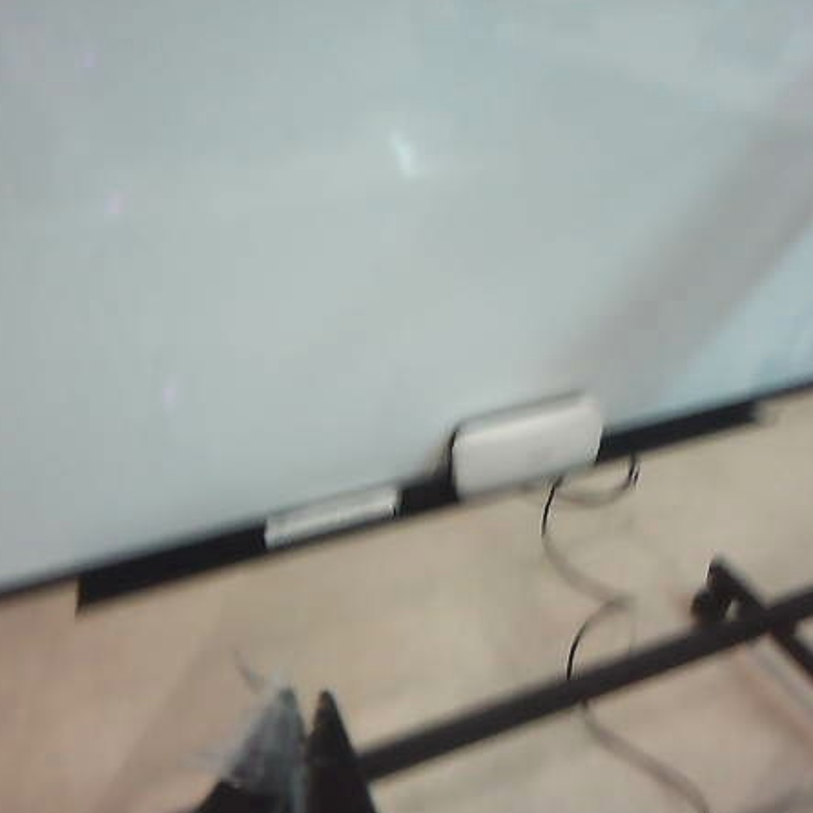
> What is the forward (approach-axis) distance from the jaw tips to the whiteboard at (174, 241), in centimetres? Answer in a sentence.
To be level with the whiteboard at (174, 241), the gripper must still advance 41.9 centimetres.
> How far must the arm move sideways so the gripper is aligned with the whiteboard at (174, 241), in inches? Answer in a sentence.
Lining my fingers up with the whiteboard at (174, 241) takes a sideways move of 4.8 inches to the left.
